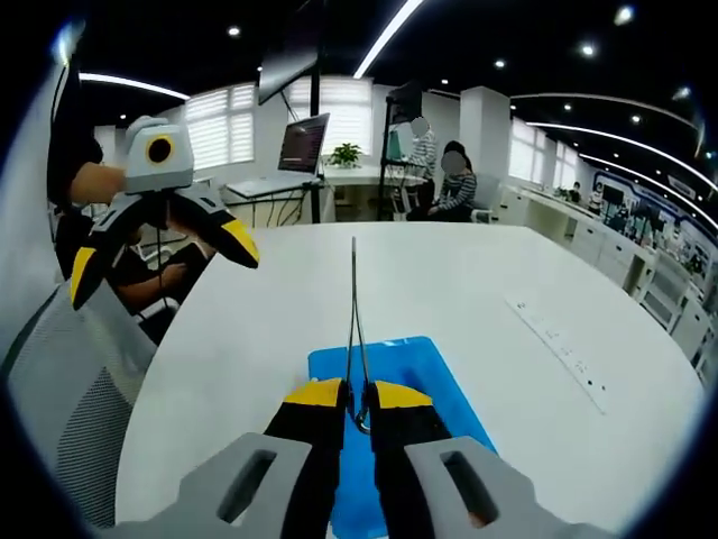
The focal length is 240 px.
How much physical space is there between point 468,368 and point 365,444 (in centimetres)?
15.4

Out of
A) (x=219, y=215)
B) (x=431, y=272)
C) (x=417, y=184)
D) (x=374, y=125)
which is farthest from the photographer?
(x=374, y=125)

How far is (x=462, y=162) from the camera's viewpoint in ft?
5.923

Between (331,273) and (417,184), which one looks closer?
(331,273)

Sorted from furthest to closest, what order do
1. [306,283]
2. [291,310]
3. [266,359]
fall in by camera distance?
[306,283] → [291,310] → [266,359]

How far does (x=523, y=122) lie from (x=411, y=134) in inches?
169.00

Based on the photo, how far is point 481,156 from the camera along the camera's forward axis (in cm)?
334.9

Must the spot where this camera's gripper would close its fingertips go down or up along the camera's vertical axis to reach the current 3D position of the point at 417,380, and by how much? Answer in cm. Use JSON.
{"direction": "down", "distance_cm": 5.2}

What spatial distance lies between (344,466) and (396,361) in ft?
0.391

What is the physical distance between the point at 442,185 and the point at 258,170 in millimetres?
3349

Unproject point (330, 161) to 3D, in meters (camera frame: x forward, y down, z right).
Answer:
(3.016, -1.565, -0.423)

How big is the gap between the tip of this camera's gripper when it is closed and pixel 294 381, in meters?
0.142

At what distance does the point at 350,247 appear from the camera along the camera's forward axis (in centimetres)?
55.7

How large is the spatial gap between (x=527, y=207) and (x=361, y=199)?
2.151 meters

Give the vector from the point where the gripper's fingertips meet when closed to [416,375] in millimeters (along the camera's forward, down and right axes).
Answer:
(109, 48, 56)

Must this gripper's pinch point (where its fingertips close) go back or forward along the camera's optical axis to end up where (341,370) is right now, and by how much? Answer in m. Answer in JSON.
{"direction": "forward", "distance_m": 0.090}

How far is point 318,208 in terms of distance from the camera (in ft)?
3.142

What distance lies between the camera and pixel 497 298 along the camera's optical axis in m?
0.385

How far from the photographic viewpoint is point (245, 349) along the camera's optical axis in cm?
26.4

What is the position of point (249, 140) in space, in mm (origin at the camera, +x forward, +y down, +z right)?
(3506, -2437, -2040)

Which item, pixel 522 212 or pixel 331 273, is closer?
pixel 331 273

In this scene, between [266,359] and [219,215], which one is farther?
[266,359]

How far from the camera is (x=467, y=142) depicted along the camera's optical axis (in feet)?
11.413

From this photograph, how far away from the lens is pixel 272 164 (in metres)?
3.803

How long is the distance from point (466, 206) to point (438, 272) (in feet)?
5.874

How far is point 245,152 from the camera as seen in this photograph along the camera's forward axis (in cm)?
358.2

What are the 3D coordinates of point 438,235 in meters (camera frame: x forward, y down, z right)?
(0.671, -0.114, 0.229)
